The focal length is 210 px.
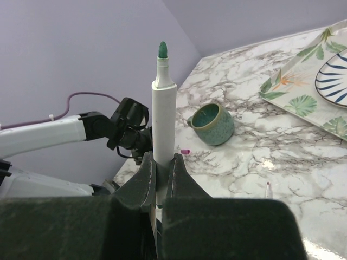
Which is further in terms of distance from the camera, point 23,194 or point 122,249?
point 23,194

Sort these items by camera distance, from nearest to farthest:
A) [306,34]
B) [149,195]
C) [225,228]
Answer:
[225,228] → [149,195] → [306,34]

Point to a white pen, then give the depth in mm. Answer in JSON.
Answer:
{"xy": [163, 108], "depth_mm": 106}

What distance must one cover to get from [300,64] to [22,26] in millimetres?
837

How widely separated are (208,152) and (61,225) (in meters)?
0.58

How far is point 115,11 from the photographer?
810mm

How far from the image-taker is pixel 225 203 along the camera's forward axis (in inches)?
1.32

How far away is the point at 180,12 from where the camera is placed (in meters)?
0.92

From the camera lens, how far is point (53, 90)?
0.73 m

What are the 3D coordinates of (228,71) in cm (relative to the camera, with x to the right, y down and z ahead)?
(20.2, -22.8, 80.8)

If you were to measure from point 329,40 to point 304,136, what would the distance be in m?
0.32

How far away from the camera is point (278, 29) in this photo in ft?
2.37

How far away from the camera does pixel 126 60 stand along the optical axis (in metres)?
0.86

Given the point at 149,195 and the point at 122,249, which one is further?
the point at 149,195

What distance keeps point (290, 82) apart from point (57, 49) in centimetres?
74.1

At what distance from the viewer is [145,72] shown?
0.91 metres

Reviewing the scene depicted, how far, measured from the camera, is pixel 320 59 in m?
0.54

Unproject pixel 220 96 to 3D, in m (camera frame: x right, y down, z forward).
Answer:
(0.155, -0.119, 0.733)
